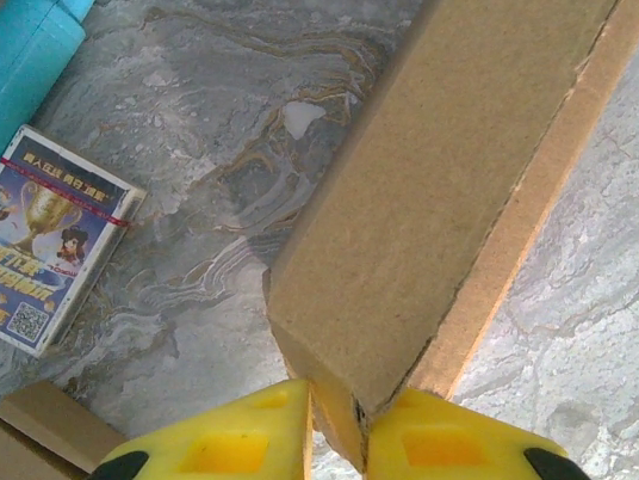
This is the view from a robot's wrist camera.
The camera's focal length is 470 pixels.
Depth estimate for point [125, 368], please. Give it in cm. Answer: approx. 23.2 cm
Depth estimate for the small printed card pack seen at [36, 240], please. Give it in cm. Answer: approx. 21.1 cm
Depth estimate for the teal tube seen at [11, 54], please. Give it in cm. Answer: approx. 20.1 cm
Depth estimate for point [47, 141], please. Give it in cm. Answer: approx. 21.2 cm
